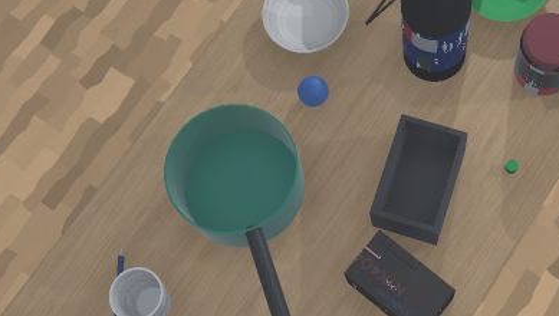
1. Quick sanity check: the bowl at pixel column 305, row 13 more than 1.1m out from the camera? (Y/N)
Y
2. At what distance from the camera does the point at column 428, row 306 appear (m)?
I'd estimate 1.18m.
3. How far is the point at column 194, row 186 from me, looking through this camera (m)?
I'd say 1.34m.
4. The point at column 377, row 250: more than 2.1m from the lens or not? (Y/N)
N
5. How long would a straight line from the bowl at pixel column 305, row 13 to the point at column 377, row 250 be (m)?
Best guess: 0.38m.
6. Is it more than 0.52m from the camera to the point at column 548, row 78? (Y/N)
Y
7. What's the z-distance of the point at column 545, row 76 from the camera (m)?
It's roughly 1.24m from the lens.
